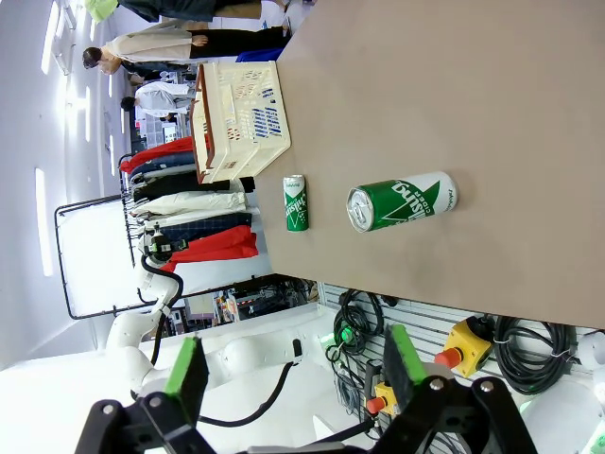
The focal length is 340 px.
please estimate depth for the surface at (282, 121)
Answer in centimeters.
83.7 cm.
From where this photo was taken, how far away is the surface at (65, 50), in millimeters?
3410 mm.
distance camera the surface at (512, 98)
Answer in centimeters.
28.7 cm.
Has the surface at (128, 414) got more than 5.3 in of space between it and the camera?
No.
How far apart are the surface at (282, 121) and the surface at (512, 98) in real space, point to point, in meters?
0.630 m.
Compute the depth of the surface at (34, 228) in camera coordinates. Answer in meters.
2.589 m.
